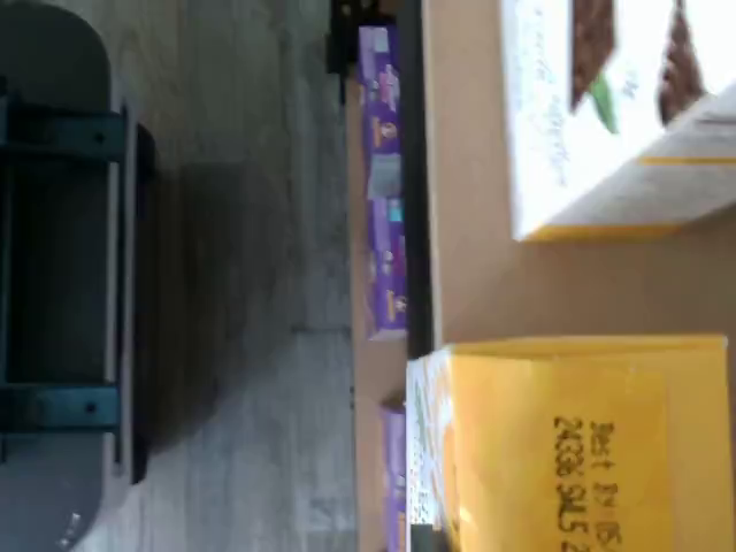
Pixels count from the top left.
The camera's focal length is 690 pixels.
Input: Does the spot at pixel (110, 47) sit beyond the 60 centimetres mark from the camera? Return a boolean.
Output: True
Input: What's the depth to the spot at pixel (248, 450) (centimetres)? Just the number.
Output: 93.2
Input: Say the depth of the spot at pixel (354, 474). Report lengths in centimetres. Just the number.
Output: 93.9
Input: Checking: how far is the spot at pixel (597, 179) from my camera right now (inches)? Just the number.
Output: 7.0
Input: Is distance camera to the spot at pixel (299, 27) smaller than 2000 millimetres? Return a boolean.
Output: True
